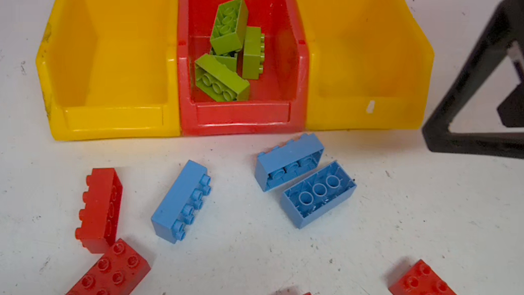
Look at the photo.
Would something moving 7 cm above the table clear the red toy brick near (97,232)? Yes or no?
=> yes
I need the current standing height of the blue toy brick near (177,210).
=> about 3.2 cm
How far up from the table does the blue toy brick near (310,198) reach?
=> about 2.5 cm
